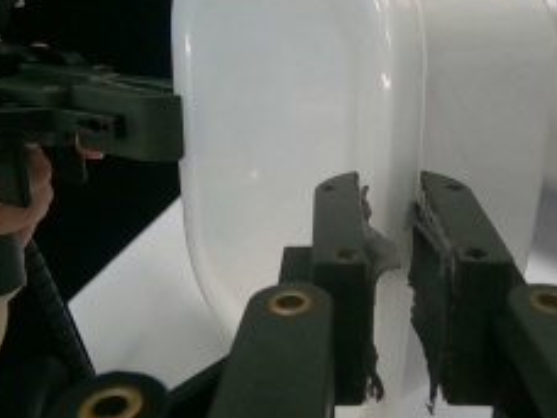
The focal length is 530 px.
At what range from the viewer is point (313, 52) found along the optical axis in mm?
133

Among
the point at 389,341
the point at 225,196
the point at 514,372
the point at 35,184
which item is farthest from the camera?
the point at 35,184

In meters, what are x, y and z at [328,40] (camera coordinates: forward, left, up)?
(0.124, -0.012, 0.040)

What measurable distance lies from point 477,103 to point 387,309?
0.058 m

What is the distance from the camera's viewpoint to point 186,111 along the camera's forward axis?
0.212m

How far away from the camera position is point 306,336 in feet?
0.203

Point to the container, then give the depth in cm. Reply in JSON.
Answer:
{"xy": [277, 79], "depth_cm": 16.0}

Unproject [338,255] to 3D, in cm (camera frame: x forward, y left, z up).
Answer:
(7.7, -0.9, -0.7)

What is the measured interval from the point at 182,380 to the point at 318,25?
31.7cm

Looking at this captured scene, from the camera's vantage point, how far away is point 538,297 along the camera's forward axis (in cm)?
6.7

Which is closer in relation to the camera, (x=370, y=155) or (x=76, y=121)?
(x=370, y=155)

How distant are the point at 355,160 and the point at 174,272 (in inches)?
14.91

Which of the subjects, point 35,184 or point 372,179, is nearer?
point 372,179

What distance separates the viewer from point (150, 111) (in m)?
0.201

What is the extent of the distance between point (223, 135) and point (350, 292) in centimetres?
12.8

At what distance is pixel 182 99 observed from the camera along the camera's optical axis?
21.2 centimetres

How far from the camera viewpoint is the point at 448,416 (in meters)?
0.256

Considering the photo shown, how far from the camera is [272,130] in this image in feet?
0.555
